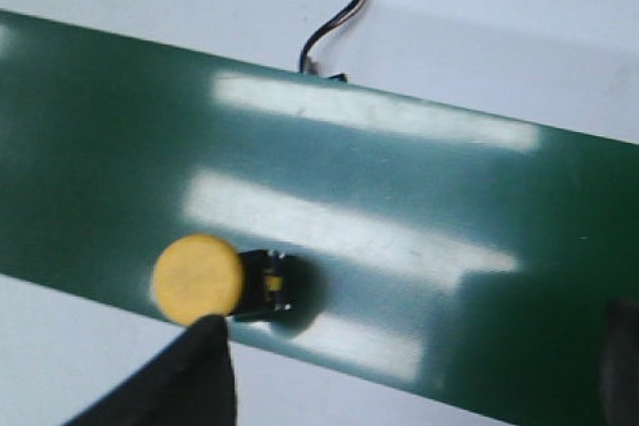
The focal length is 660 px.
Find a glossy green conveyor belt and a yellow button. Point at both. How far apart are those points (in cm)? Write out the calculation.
Glossy green conveyor belt: pixel (463, 243), depth ≈ 33.0 cm
Yellow button: pixel (200, 270), depth ≈ 27.5 cm
Difference in the image plane ≈ 11.3 cm
Depth difference = 33.0 - 27.5 = 5.5 cm
Distance = √(difference in the image plane² + depth difference²) = √(11.3² + 5.5²) = 12.6 cm
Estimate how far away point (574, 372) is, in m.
0.314
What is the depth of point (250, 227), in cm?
34.6
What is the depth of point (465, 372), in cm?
32.0
